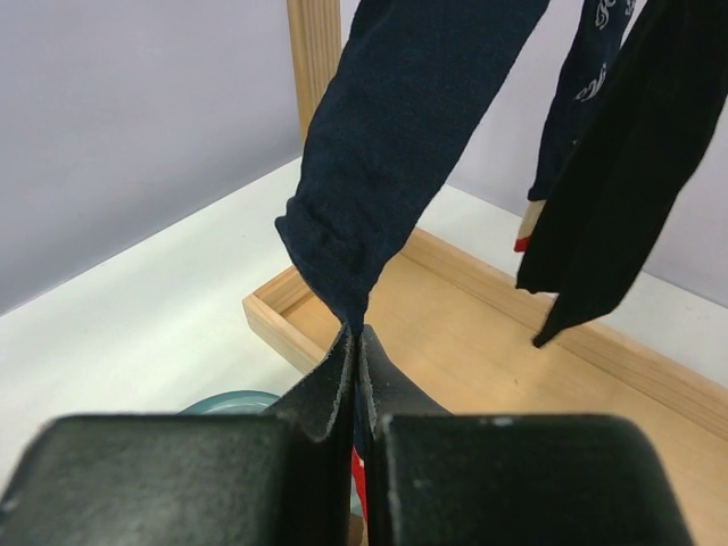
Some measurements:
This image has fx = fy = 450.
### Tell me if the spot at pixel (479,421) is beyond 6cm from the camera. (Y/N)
N

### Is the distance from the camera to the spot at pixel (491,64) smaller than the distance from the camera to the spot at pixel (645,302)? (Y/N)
Y

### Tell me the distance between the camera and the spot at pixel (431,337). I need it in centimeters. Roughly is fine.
52cm

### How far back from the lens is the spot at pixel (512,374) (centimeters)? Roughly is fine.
48cm

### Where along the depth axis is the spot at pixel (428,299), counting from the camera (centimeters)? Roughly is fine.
56cm

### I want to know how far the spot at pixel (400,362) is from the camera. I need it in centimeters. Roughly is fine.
50cm

